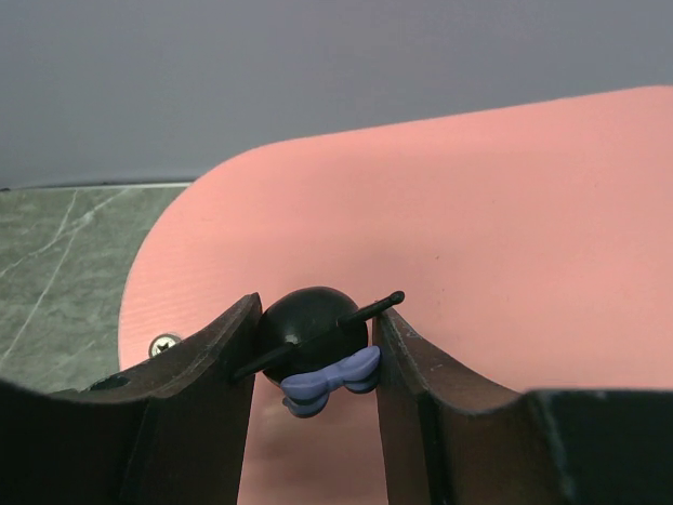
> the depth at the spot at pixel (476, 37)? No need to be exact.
Estimated at 41 centimeters.
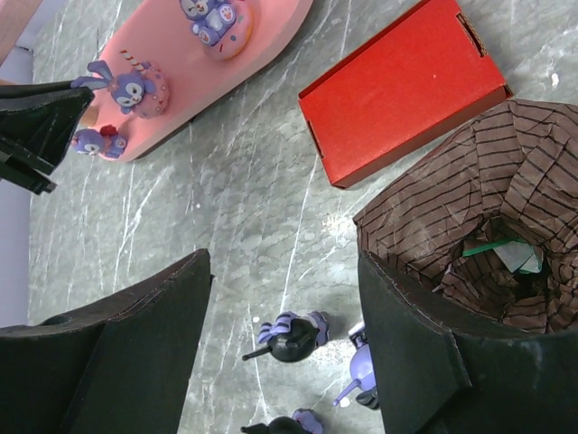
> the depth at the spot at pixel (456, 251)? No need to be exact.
Estimated at 14 centimeters.
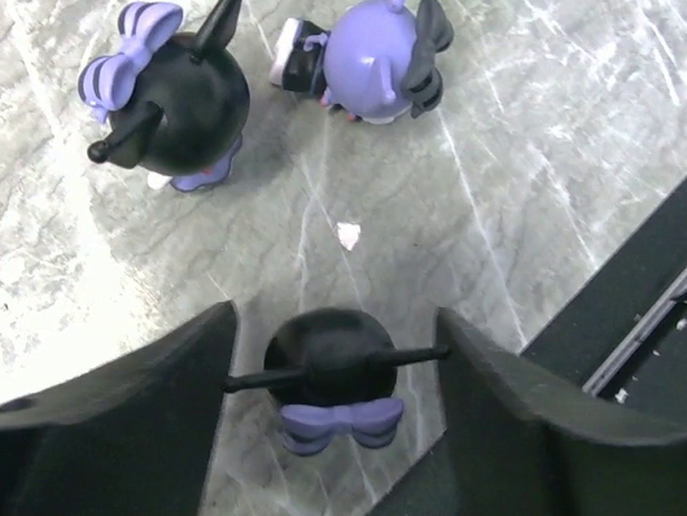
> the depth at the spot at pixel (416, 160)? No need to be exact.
Estimated at 18 centimeters.
